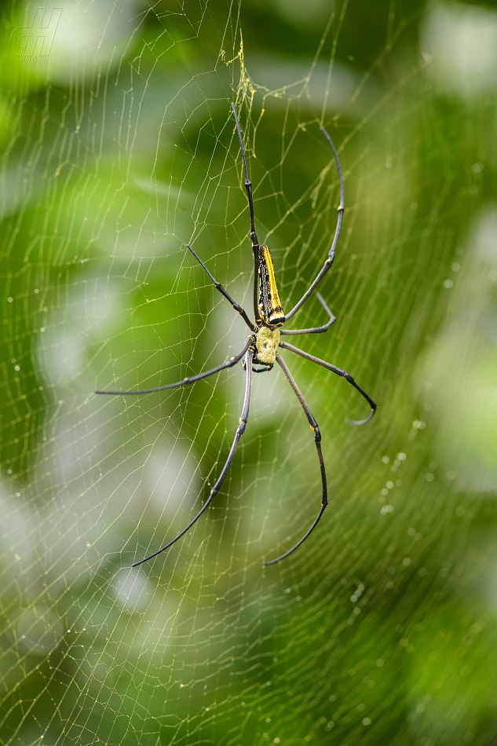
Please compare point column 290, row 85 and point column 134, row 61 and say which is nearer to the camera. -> Point column 134, row 61.
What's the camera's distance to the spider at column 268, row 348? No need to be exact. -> Approx. 0.22 meters.
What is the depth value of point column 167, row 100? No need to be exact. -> Approx. 0.21 meters.
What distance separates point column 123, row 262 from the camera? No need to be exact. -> Approx. 0.21 meters.
